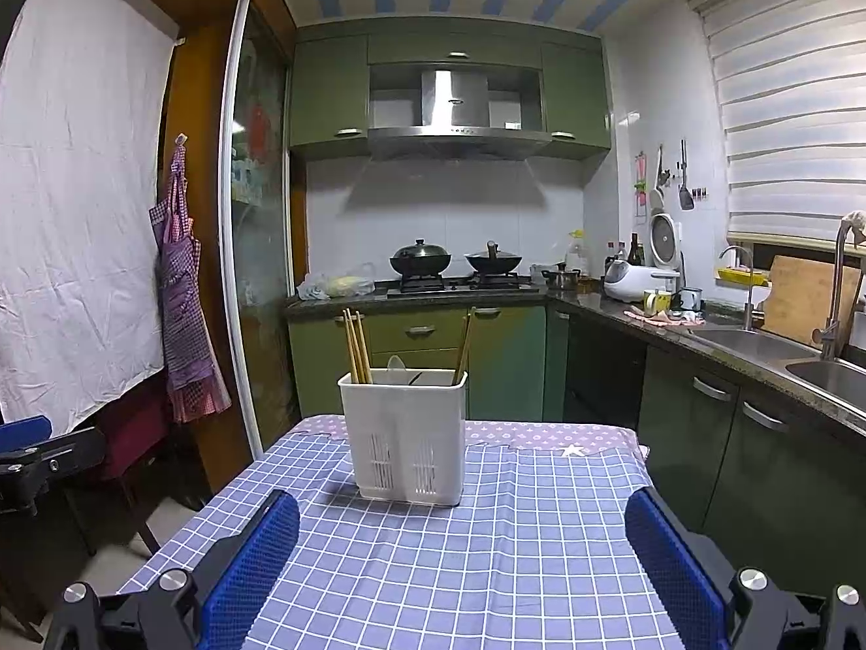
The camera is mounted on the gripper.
> Would the white slotted utensil holder go between two walls 8cm apart? (yes/no)
no
> Which is nearest the camera out of the blue checked cloth and the white slotted utensil holder?
the blue checked cloth
